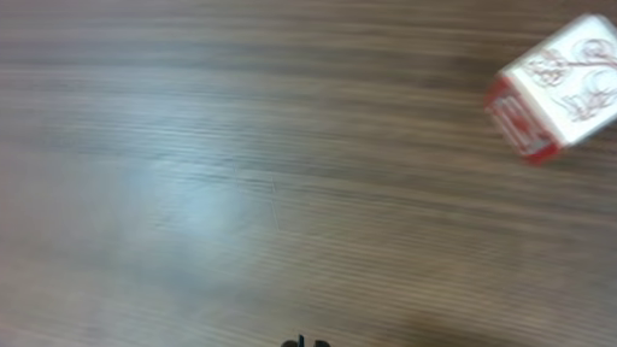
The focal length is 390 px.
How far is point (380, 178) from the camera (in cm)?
15.8
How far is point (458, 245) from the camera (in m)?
0.15
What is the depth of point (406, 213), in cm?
15.6
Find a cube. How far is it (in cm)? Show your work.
Pixel: (573, 84)
Edge pixels: (539, 46), (597, 130)
Size in the image = √((597 - 539)² + (130 - 46)²) = 102 px
Real size ≈ 3.1 cm
Distance = focal length · real size / size in the image = 390 · 3.1 / 102 = 11.9 cm
